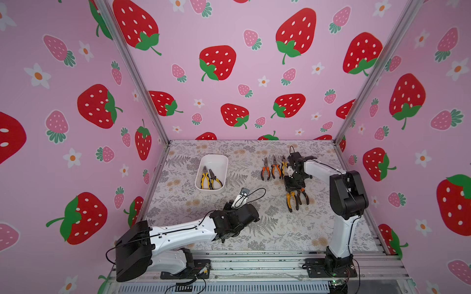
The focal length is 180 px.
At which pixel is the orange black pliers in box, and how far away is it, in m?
(273, 166), 1.088 m
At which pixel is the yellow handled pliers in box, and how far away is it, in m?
(284, 163), 1.096 m
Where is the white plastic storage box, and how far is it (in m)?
(218, 163), 1.096 m
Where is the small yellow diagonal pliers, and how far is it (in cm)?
(213, 177), 103.4 cm
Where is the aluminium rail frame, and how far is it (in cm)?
(232, 271), 75.7 cm
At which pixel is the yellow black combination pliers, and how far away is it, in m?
(205, 173), 1.050 m
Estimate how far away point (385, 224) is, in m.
0.85
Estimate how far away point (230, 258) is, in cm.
79.3
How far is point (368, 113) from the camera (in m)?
0.96
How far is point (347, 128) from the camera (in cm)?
114.8
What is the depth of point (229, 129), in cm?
118.4
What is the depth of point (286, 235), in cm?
84.3
